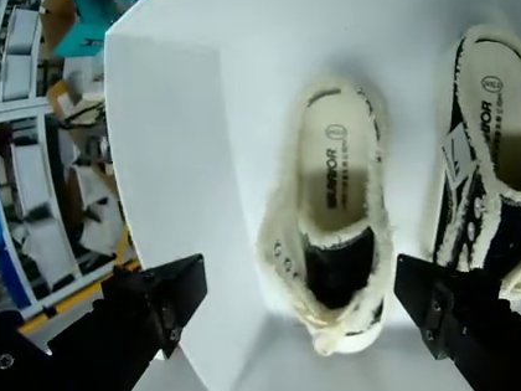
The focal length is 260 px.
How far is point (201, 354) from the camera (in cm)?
19.5
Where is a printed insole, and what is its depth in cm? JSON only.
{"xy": [494, 77], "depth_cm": 14.3}
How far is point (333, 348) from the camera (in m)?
0.206
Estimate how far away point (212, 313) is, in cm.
22.4
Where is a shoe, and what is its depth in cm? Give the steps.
Location: (325, 248)
Opposite edges: (263, 221), (386, 213)
Span in the image = √((386 − 263)² + (221 − 213)²) = 123 px
Real span ≈ 8.3 cm
Depth = focal length × real span ÷ span in the image = 260 × 8.3 ÷ 123 = 17.5 cm
